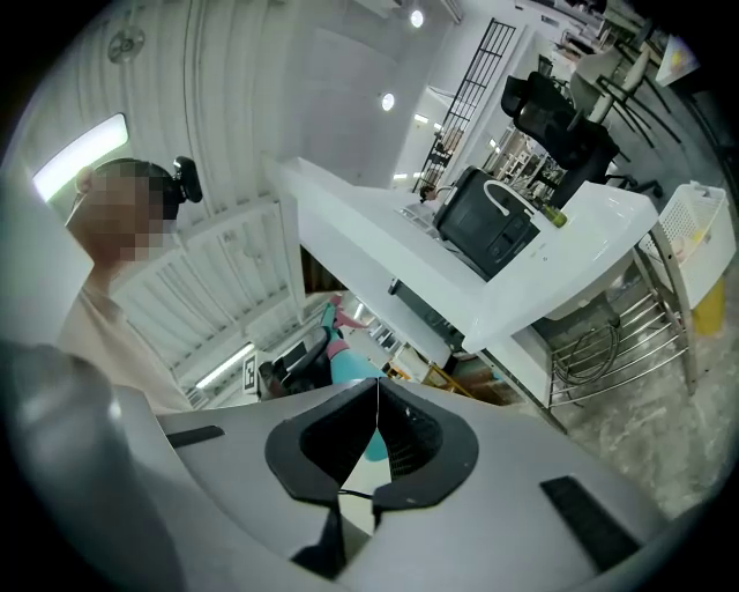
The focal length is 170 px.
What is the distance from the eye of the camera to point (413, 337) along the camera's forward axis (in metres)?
1.61

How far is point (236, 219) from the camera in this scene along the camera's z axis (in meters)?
1.26

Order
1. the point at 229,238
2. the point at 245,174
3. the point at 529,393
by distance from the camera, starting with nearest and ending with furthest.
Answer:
the point at 529,393 < the point at 245,174 < the point at 229,238

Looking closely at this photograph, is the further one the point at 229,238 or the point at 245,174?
the point at 229,238

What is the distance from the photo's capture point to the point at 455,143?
13.876 feet

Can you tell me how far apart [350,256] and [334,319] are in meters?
1.62

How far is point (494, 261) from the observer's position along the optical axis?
102.6 centimetres

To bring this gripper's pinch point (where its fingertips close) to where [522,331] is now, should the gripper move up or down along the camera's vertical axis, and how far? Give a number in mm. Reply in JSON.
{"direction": "down", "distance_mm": 141}

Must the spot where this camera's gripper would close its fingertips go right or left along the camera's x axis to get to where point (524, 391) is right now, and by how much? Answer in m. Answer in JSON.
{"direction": "right", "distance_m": 0.588}

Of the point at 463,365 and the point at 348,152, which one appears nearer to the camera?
the point at 463,365

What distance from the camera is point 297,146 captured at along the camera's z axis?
3.786ft

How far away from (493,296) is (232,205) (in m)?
2.17

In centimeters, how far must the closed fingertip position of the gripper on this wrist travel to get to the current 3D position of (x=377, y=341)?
428.3

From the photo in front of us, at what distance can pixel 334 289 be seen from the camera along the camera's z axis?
3.39 m

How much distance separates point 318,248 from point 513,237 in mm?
1844

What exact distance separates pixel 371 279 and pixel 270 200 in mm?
1295

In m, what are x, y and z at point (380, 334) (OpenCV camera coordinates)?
(0.061, 1.016, 4.318)

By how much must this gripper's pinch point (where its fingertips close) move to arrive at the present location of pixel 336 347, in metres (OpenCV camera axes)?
(-0.047, 0.016, 0.112)

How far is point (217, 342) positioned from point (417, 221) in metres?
3.50

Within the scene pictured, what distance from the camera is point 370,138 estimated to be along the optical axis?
3984 mm

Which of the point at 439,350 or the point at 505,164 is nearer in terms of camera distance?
the point at 439,350

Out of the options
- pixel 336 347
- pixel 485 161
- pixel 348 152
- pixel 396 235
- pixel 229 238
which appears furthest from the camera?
pixel 485 161

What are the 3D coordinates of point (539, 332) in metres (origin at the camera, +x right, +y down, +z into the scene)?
(0.891, 0.211, 0.749)

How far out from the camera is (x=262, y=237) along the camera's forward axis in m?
1.81

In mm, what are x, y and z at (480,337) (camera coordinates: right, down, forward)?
(343, 143, 528)

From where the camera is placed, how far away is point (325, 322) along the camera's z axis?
9.16 inches

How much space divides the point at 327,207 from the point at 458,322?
104.8 cm
